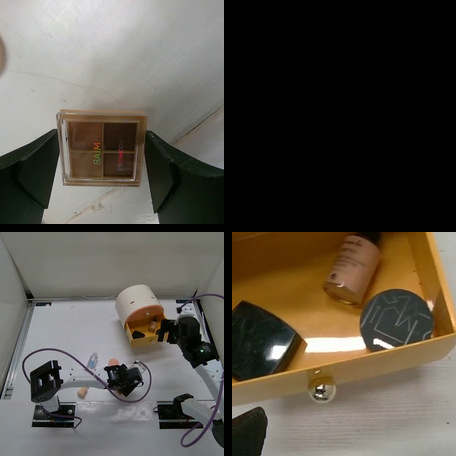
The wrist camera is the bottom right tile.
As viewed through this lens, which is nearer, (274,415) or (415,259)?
(415,259)

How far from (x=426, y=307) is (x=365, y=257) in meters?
0.072

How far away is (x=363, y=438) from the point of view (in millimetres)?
380

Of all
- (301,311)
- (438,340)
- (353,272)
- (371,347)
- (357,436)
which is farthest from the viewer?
(357,436)

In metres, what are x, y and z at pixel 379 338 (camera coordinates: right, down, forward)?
(0.029, -0.005, 0.279)

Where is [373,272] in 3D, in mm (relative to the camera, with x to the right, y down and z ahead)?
(28, -65, 314)

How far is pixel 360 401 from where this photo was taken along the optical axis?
39.2cm

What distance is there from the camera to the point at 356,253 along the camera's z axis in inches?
11.87

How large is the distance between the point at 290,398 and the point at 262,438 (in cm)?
26.2

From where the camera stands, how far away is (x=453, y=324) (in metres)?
0.226

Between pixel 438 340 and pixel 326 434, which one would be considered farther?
pixel 326 434

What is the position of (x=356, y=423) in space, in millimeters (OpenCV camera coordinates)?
(15, 94, 386)

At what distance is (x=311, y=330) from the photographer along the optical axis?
1.052 feet

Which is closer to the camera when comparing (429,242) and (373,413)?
(429,242)

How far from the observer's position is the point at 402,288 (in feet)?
1.037

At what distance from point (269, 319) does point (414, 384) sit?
182 millimetres

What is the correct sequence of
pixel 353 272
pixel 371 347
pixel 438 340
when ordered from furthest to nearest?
pixel 353 272, pixel 371 347, pixel 438 340

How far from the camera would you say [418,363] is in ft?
0.908

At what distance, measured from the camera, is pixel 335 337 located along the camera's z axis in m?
0.315

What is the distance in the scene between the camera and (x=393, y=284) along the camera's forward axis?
31.9 cm

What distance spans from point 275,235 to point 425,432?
262 millimetres

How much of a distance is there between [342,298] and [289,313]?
0.053 m

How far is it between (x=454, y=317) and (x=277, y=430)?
26.3 cm
